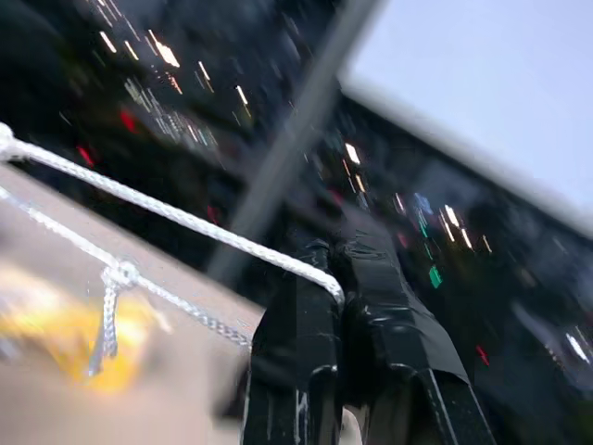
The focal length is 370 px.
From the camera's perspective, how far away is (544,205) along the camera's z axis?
33.21 inches

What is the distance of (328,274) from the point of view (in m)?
0.070

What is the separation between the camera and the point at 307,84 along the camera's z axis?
2.802 feet

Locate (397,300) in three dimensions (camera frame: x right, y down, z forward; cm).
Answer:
(1.8, 1.4, 6.4)

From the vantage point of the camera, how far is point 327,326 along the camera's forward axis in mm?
59

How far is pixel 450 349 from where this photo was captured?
60mm

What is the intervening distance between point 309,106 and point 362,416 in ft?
2.796

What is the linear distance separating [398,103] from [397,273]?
84.4cm

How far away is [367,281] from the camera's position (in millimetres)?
67

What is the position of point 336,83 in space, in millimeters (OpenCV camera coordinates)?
(103, -325, 844)

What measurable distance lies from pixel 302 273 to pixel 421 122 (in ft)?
2.817

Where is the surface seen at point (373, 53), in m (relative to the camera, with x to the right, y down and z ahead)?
(0.185, -0.389, 0.824)

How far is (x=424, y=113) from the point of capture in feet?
2.728

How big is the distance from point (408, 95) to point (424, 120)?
71 millimetres

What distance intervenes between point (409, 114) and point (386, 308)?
0.856 meters

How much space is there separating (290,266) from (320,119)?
0.832 metres

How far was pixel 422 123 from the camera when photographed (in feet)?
2.747

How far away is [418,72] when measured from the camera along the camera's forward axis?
82.0cm
